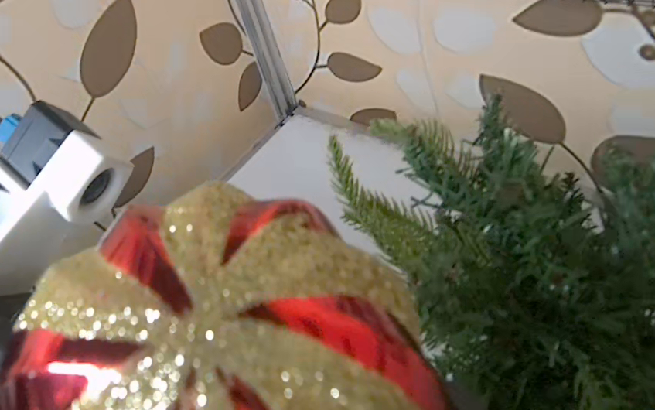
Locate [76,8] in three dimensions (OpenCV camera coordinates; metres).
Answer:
(-0.350, -0.256, 0.649)

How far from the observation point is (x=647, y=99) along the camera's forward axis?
598 mm

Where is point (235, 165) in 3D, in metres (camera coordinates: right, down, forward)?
(-0.164, -0.065, 0.904)

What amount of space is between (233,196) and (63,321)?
0.119ft

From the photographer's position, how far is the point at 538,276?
232 mm

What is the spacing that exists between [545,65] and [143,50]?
537 mm

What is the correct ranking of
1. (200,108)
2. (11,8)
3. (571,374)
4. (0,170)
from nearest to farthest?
1. (0,170)
2. (571,374)
3. (11,8)
4. (200,108)

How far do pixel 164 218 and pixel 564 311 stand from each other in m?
0.188

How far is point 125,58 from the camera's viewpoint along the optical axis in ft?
2.404

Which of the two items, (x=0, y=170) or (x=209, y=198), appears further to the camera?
(x=0, y=170)

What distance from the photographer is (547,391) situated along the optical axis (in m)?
0.240

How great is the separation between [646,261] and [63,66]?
2.237 ft

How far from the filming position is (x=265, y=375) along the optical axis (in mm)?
71

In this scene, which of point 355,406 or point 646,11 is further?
point 646,11

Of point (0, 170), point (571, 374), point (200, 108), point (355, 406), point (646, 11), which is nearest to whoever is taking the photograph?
point (355, 406)

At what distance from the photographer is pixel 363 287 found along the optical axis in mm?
86

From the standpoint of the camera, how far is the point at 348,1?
0.747m

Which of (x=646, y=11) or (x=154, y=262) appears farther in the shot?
(x=646, y=11)

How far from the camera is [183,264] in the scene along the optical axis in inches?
3.14

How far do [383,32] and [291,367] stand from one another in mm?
720

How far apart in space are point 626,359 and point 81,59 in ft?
2.256

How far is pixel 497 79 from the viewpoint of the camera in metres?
0.686

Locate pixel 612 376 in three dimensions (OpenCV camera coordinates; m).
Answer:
(0.098, 0.055, 0.228)
